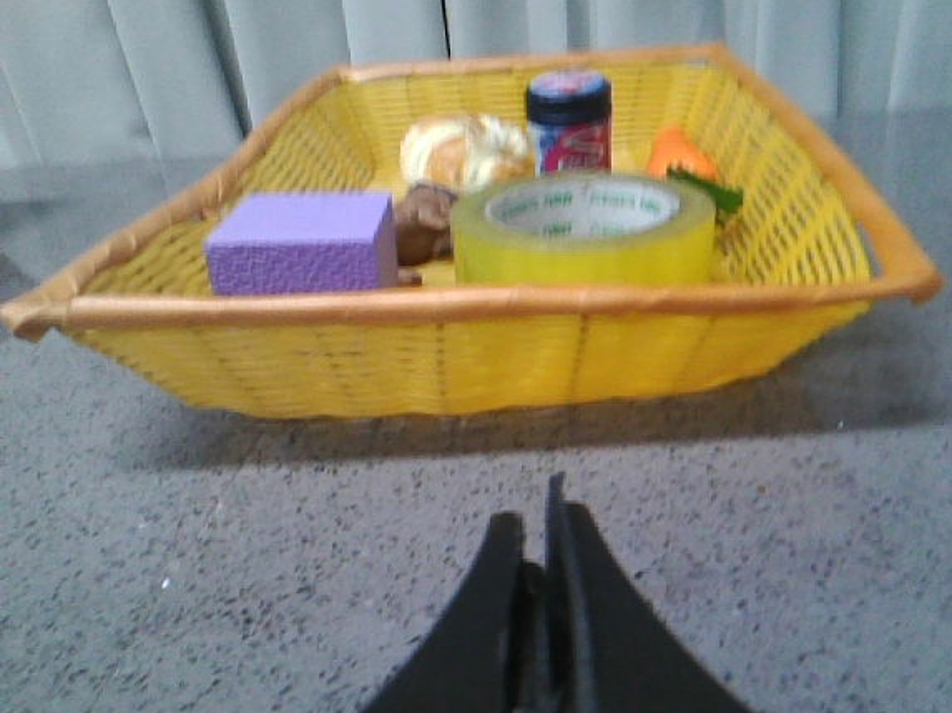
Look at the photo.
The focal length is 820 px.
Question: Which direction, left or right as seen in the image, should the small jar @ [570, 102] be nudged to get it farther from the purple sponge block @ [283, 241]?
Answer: right

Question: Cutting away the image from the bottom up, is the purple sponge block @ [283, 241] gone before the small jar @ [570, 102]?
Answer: yes

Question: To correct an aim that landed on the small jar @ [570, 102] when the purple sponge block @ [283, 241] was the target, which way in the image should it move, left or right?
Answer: left

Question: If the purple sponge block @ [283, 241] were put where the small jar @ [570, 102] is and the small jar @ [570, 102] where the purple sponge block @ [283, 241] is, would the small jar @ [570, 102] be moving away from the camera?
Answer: no

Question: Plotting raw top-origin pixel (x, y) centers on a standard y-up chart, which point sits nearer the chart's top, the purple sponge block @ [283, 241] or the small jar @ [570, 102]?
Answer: the purple sponge block

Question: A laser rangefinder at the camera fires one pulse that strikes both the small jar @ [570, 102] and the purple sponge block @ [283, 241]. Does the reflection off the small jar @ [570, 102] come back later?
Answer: yes

